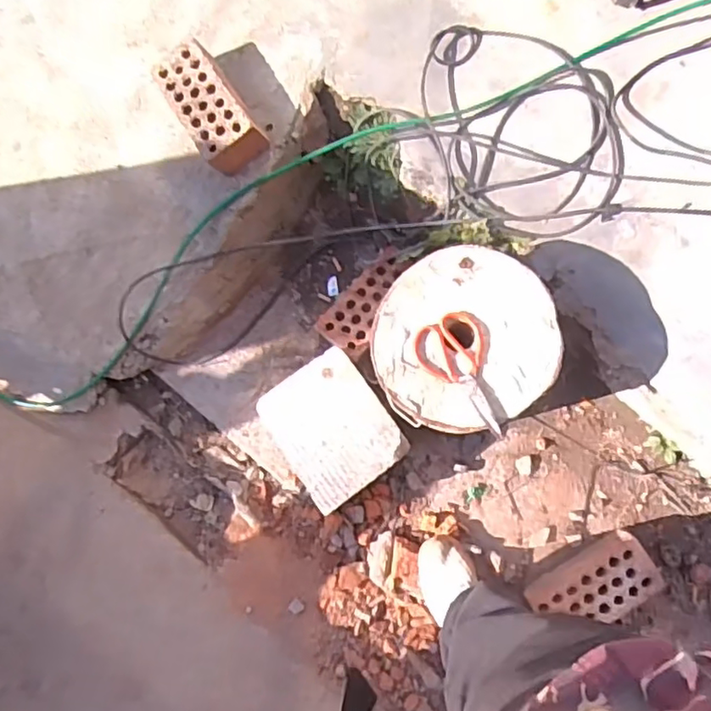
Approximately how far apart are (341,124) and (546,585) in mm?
975

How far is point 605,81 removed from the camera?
3.475ft

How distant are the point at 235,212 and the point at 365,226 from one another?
0.29 meters

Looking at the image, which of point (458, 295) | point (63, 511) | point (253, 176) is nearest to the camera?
point (458, 295)

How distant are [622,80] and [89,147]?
3.319ft

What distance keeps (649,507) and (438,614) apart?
0.48 m

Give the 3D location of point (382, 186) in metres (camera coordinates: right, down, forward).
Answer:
(0.053, -0.336, 1.205)

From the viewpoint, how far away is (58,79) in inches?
48.21

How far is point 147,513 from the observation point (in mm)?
1295

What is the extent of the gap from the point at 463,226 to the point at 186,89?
0.56 m

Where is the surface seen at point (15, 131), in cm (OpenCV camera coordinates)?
(-69.2, -45.7, 123.5)

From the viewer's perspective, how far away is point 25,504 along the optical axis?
1296 mm

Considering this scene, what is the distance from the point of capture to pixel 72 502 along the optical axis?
1296 millimetres

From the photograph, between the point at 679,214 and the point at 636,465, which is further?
the point at 636,465

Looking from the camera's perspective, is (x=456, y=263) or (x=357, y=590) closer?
(x=456, y=263)

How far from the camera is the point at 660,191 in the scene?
104.4cm

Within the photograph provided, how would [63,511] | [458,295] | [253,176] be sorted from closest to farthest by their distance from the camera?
[458,295]
[253,176]
[63,511]

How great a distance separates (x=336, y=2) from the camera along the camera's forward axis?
3.721 feet

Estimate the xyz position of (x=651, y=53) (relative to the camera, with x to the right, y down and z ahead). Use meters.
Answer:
(0.513, -0.525, 1.053)

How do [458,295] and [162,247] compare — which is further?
[162,247]

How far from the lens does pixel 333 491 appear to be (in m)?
1.11

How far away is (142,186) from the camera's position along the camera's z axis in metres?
1.20

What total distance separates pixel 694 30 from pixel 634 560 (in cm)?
94.6
